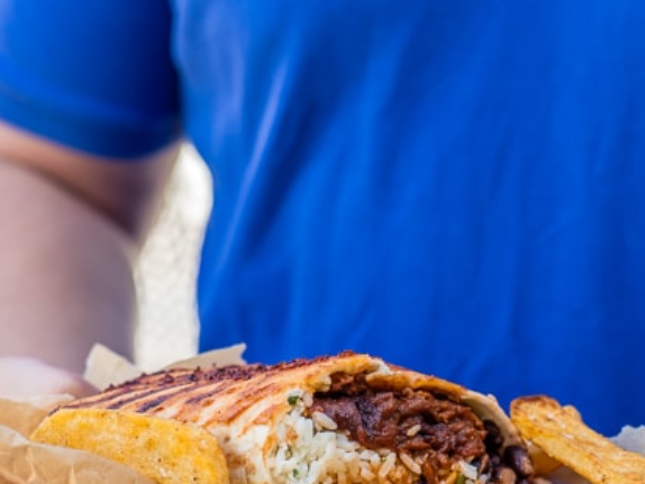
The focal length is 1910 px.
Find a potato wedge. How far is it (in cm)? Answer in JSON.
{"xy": [146, 448], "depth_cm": 60.0}
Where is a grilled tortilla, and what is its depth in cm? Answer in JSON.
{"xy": [345, 436], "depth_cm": 62.6}
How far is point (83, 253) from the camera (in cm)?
84.1
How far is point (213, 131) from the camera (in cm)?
81.5
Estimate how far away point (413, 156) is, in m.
0.755
